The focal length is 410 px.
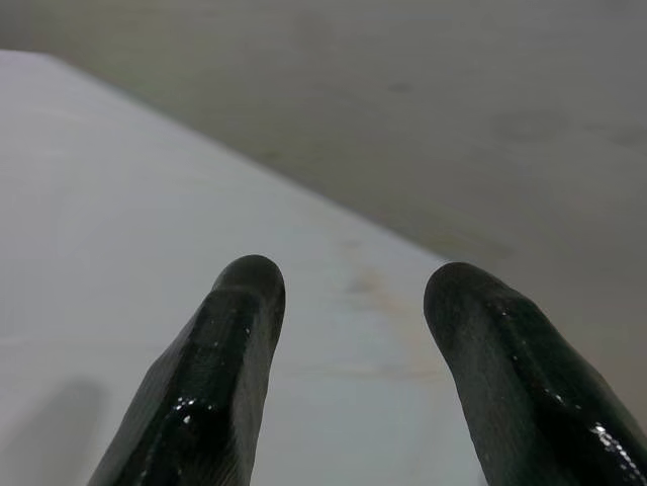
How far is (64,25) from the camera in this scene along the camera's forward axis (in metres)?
0.900

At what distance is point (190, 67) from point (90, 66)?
256 millimetres

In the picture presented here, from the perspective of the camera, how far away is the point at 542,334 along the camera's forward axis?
0.068 m

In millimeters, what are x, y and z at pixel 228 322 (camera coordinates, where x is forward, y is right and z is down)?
(68, -17, 13)

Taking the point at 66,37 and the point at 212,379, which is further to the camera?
the point at 66,37

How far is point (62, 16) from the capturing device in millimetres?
893

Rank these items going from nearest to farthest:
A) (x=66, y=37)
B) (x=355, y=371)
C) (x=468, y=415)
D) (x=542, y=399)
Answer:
(x=542, y=399)
(x=468, y=415)
(x=355, y=371)
(x=66, y=37)

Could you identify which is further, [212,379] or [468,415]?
[468,415]

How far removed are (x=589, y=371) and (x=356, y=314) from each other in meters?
0.201

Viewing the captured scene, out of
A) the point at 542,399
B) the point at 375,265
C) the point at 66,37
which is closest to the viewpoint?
the point at 542,399

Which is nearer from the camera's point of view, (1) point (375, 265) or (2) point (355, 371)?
(2) point (355, 371)

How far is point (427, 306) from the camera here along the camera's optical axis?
0.104 metres

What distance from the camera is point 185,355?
6.2 centimetres

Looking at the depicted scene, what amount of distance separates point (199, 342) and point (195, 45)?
0.901 meters

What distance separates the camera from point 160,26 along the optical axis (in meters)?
0.829

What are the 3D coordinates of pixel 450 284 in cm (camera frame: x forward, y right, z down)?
(9.3, 2.7, 0.9)

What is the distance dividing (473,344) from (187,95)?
89.8cm

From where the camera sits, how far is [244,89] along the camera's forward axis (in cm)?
83.4

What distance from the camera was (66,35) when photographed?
905mm

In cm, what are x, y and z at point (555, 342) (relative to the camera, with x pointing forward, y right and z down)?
(6.6, 3.6, 1.6)

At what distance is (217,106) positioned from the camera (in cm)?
84.7

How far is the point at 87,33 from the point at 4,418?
0.977 meters
